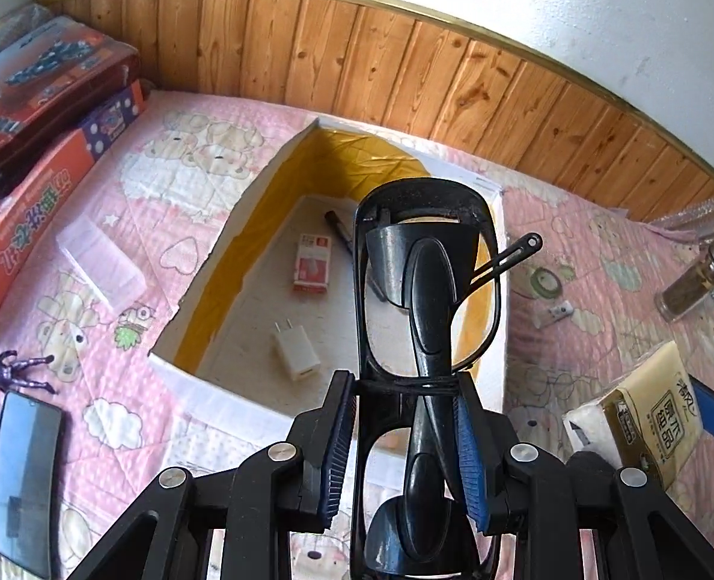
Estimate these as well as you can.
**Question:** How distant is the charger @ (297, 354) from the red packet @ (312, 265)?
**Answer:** 10.5 cm.

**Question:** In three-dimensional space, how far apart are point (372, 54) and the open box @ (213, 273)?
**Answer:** 44.6 cm.

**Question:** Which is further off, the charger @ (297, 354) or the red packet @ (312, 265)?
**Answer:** The red packet.

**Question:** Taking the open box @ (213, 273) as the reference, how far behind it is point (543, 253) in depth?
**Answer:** 22.8 cm.

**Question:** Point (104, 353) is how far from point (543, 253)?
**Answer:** 57.8 cm.

